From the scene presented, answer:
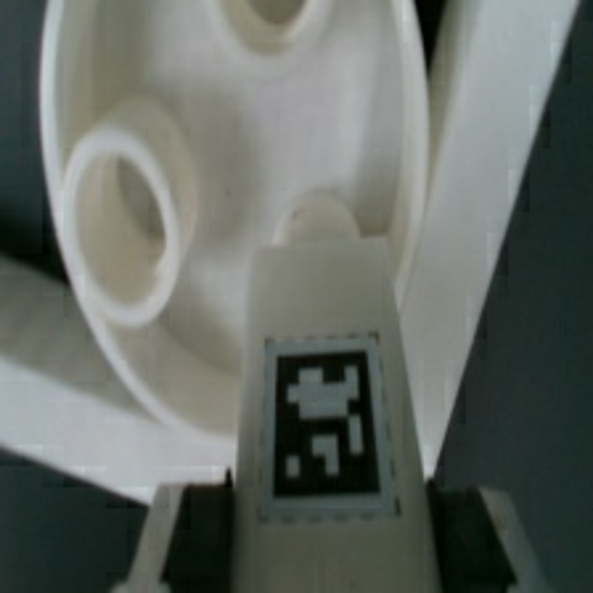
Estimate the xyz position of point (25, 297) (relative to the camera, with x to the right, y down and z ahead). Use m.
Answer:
(-0.099, 0.001, 0.151)

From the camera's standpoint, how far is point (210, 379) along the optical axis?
0.483ft

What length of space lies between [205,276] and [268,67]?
4.9cm

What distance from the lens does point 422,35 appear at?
122mm

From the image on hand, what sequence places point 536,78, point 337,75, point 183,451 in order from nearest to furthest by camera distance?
point 536,78 < point 337,75 < point 183,451

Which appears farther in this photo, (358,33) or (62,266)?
(62,266)

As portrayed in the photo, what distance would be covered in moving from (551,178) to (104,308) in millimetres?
140

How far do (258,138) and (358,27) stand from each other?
34 mm

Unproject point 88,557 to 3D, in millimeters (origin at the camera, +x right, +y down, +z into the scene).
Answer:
(-96, 68, 191)

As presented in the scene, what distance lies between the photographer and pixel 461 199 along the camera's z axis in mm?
106

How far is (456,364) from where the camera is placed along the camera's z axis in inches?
4.74

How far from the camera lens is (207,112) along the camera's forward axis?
0.407 ft

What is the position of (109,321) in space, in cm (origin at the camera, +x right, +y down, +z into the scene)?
(-5.8, 0.5, 12.7)

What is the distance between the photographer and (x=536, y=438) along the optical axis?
16.1 centimetres

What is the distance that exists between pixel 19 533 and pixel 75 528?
2.7cm

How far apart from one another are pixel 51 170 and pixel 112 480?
62 mm

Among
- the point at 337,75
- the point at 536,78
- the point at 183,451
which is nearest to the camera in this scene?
the point at 536,78

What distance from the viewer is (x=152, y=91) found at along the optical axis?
0.406 ft

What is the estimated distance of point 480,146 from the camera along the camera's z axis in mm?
102

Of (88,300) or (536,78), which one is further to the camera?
(88,300)

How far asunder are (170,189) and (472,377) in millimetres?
112

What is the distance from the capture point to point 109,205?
13.2cm
